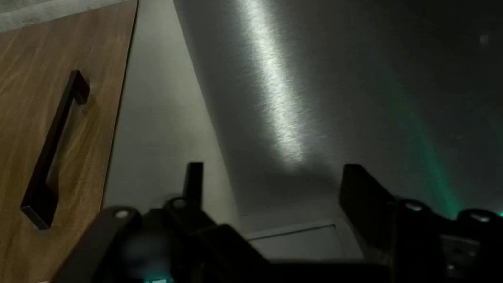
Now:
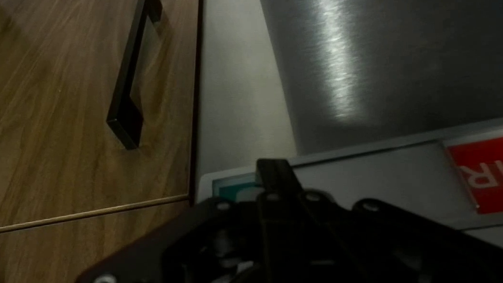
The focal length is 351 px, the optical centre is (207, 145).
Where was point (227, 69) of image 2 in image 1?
[131, 161]
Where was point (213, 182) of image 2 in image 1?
hidden
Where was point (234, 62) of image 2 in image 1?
[138, 155]
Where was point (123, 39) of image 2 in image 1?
[51, 119]
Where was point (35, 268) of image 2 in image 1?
out of view
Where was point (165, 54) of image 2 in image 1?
[86, 137]
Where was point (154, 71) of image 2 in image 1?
[74, 153]
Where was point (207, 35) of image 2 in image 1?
[120, 127]
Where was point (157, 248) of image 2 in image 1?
on the gripper
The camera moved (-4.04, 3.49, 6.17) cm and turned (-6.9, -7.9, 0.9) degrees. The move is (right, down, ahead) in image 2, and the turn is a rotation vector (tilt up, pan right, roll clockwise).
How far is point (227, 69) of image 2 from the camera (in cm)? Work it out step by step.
Match in image 1: (131, 161)
Lens distortion: small
With the camera's turn undone = (131, 161) rotated by (6.9, 7.9, -0.9) degrees = (180, 120)
Shift in y = 120 - 69 = 51 px
Pixels from centre = 120 - 145 = -25 px
Depth = (focal length · move down - pixels from centre · move ahead) / shift = (351 · 3.49 - (-25) · 6.17) / 51 = (1224.99 - (-154.25)) / 51 = 1379.24 / 51 = 27.0 cm
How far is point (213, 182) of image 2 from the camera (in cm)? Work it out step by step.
Match in image 1: hidden, so can't triangulate
Depth by eye ≈ 20.0 cm
